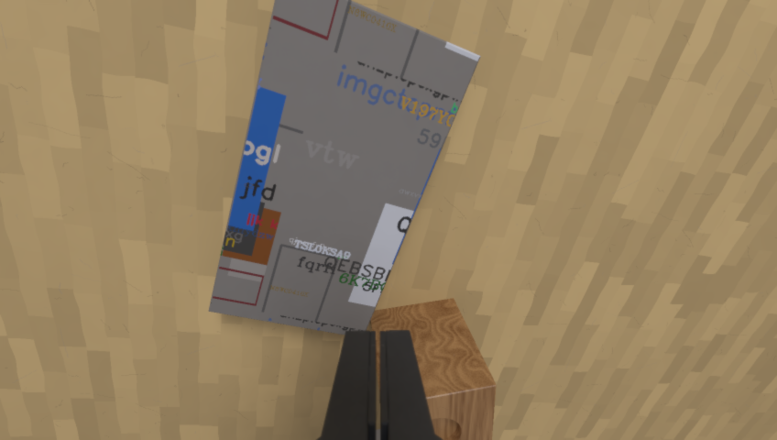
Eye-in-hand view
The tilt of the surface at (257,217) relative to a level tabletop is 0 deg.
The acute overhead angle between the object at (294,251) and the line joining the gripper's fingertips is 70 deg.
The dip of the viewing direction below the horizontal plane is 63 deg.
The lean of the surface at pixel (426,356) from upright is 0 deg.
